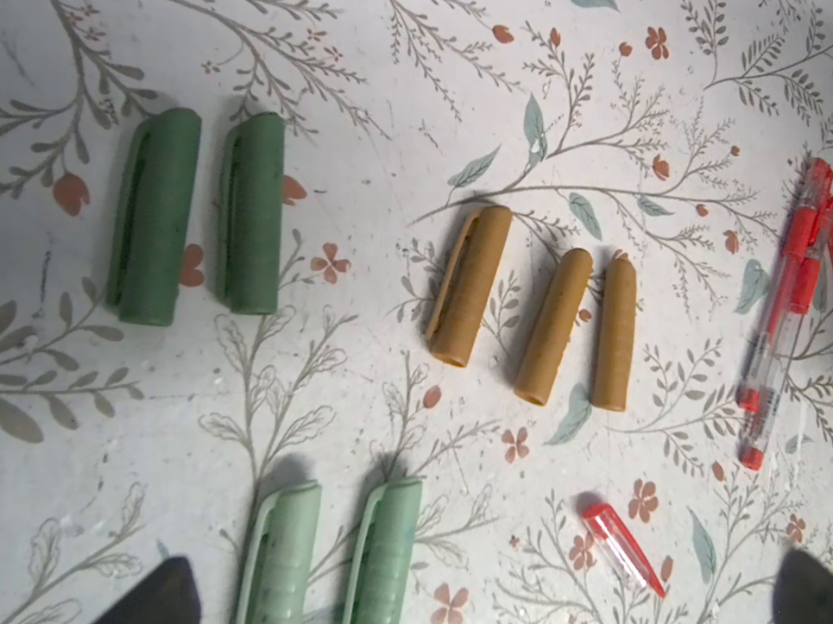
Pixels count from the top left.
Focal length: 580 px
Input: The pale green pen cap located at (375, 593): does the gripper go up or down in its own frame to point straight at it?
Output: In the gripper's frame, pointing straight at the pale green pen cap located at (375, 593) requires the gripper to move down.
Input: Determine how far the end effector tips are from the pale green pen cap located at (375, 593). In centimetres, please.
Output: About 9.7 cm from the pale green pen cap located at (375, 593).
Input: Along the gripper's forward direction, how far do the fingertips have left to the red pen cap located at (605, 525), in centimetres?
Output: Looks like 9.5 cm.
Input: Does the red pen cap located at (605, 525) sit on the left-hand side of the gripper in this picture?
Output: no
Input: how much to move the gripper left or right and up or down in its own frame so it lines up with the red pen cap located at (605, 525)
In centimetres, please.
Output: The alignment correction needed for the red pen cap located at (605, 525) in the gripper frame is 4.9 cm right and 10.3 cm down.
